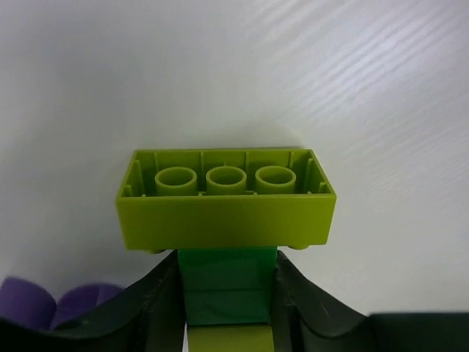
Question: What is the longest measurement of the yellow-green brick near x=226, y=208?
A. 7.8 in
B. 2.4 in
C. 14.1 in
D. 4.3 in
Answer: B

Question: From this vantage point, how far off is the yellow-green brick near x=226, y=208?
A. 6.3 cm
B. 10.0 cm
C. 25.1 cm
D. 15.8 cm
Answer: B

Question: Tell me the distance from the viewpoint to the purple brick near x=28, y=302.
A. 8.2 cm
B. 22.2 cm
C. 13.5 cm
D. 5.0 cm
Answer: C

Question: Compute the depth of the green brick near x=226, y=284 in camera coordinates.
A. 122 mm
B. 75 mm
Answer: A

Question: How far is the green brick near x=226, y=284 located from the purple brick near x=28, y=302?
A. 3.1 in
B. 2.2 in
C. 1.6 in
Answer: A

